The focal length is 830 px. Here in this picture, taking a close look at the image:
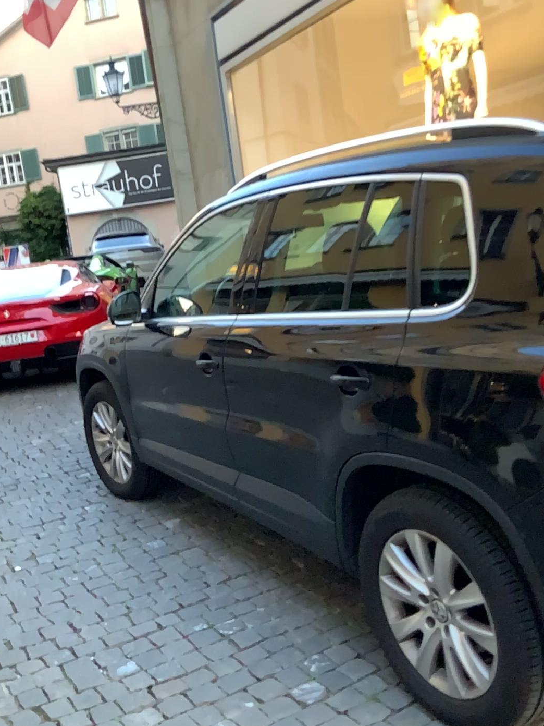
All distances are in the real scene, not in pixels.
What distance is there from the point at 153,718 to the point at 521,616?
1.14m

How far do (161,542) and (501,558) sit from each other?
7.08ft

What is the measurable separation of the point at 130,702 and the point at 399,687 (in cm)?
83

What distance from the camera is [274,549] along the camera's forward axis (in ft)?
12.1

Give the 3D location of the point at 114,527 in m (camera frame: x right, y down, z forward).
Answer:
(-0.79, 0.82, 4.11)

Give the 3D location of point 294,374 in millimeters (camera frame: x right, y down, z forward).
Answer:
(72, 36, 2693)

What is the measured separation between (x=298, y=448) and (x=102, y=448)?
2.02 m

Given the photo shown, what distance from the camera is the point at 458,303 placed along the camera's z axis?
2193 mm

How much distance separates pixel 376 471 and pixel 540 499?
0.78 m

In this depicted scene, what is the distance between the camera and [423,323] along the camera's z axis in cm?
227

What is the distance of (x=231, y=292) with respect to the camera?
3.09 m

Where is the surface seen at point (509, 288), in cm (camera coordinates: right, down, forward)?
(58, -18, 207)

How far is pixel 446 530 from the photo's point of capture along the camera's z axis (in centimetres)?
217

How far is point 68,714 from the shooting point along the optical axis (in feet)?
8.26

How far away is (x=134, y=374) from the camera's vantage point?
3.87 m

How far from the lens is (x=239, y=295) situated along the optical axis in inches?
121

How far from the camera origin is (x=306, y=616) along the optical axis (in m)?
3.05
